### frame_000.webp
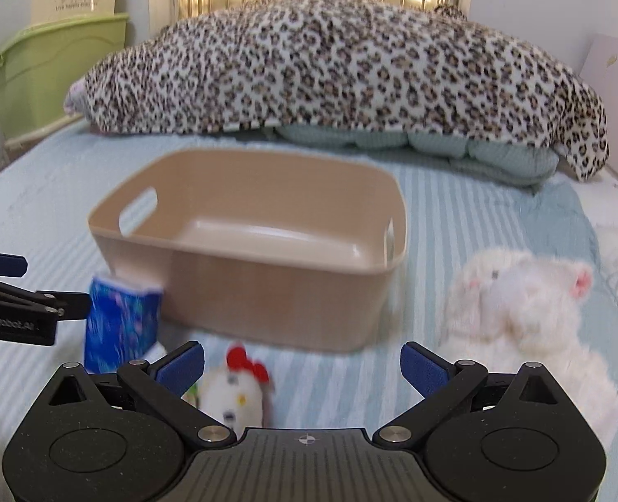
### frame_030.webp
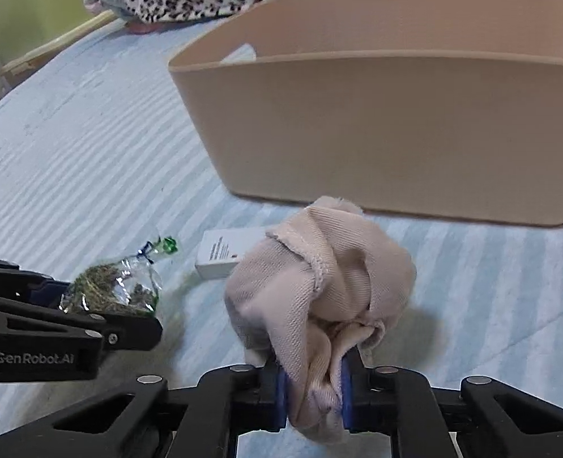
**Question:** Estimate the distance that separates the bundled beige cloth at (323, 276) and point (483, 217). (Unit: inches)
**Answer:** 6.7 in or so.

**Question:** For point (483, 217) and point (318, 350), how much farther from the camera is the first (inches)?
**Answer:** Estimated 4.8 in.

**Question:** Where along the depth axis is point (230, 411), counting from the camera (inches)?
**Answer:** The camera is 3.1 in from point (230, 411).

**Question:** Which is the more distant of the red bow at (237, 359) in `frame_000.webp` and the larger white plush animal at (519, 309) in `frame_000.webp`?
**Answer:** The red bow lies farther out.

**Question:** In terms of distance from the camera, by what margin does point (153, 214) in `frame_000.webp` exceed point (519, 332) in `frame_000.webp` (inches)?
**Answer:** Around 7.1 in, I think.

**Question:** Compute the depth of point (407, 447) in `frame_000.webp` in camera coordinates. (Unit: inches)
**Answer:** Around 2.0 in.

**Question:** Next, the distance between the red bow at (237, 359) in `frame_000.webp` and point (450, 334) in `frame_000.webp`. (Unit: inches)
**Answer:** Around 6.8 in, point to point.

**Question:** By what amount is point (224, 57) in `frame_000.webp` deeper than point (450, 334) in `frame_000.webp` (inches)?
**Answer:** Around 13.8 in, I think.

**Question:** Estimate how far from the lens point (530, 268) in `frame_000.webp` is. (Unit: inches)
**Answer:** Somewhere near 7.4 in.

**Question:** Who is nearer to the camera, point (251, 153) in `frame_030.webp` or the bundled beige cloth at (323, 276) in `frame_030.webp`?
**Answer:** The nearer one is the bundled beige cloth at (323, 276) in `frame_030.webp`.

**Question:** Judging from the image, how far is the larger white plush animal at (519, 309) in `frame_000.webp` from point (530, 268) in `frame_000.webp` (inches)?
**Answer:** They're about 1.4 in apart.

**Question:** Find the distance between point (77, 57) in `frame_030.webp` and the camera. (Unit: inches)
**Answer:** Around 36.3 in.

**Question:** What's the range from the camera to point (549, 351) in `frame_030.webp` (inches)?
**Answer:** Depth: 6.7 in.

